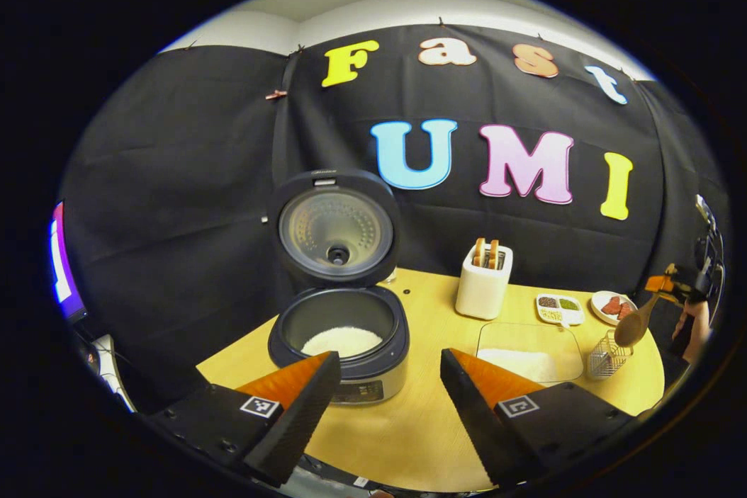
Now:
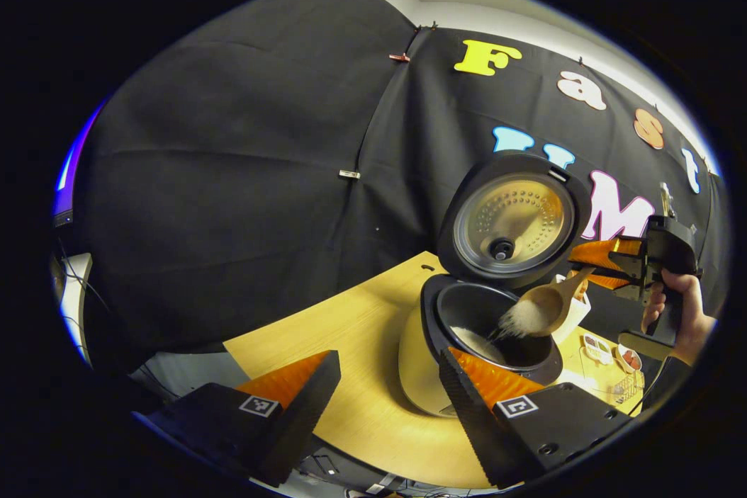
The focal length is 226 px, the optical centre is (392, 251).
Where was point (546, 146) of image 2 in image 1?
[424, 124]
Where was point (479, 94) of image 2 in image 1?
[349, 101]
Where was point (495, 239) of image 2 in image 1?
[330, 248]
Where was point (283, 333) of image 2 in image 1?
[230, 354]
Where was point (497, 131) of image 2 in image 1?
[374, 130]
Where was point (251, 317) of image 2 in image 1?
hidden
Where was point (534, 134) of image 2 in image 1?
[408, 118]
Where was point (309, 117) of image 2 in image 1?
[216, 185]
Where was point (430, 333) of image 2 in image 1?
[274, 336]
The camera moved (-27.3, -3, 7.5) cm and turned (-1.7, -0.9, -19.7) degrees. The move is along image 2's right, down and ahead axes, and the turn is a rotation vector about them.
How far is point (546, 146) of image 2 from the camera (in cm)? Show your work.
In image 1: (424, 124)
Lens distortion: too large to triangulate
Estimated depth ≈ 61.2 cm
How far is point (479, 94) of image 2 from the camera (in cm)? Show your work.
In image 1: (349, 101)
Lens distortion: too large to triangulate
Estimated depth ≈ 66.7 cm
